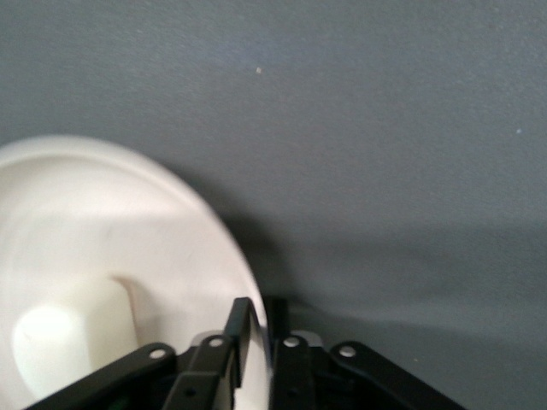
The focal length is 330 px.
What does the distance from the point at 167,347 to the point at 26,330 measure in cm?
7.5

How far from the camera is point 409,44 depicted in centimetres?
13.6

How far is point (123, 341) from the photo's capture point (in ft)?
0.53

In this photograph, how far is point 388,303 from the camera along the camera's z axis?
15.7cm

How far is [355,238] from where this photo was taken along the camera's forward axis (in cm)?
15.5

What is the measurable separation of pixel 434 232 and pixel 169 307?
0.448 ft

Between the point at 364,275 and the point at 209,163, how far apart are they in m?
0.09

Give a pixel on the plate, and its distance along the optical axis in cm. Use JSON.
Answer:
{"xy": [111, 231], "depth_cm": 17.0}

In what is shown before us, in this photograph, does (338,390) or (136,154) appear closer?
(338,390)

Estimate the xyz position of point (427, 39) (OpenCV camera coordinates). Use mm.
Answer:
(62, -68, 134)

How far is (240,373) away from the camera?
0.14 metres

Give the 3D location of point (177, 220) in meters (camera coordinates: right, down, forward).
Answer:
(-0.049, 0.007, 0.163)

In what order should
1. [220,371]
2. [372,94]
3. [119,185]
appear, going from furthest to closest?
[119,185] > [372,94] > [220,371]

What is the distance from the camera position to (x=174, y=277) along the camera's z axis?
17.0cm

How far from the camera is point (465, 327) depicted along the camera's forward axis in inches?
5.98

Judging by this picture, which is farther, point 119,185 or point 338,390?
point 119,185

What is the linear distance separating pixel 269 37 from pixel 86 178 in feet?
0.37

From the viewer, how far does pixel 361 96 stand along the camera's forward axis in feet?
0.47
